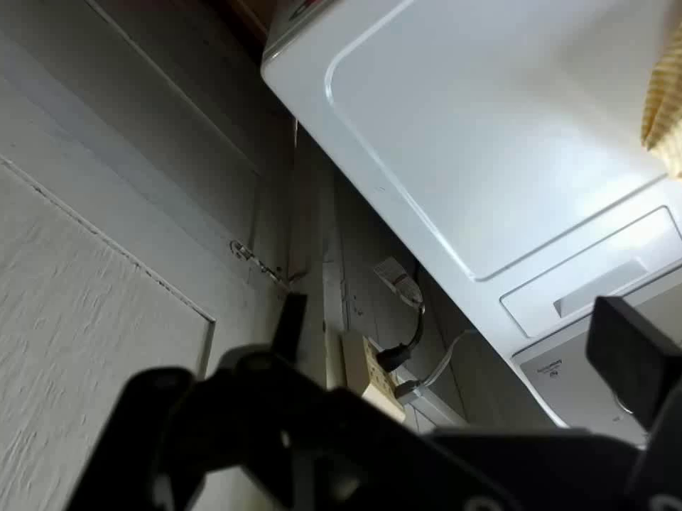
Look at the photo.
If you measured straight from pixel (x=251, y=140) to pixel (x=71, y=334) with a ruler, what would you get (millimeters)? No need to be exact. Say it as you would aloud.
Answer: Five hundred thirty-one millimetres
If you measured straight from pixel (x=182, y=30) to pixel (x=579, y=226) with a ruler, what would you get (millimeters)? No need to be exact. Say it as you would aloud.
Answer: Six hundred ninety millimetres
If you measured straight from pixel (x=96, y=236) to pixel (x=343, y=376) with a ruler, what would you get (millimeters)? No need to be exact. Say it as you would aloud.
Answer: Three hundred twelve millimetres
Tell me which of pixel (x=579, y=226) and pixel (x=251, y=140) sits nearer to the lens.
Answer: Pixel (x=579, y=226)
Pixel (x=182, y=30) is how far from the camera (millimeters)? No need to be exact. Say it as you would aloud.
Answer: Eight hundred sixty-four millimetres
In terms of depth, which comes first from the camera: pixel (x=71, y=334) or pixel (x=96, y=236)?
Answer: Pixel (x=71, y=334)
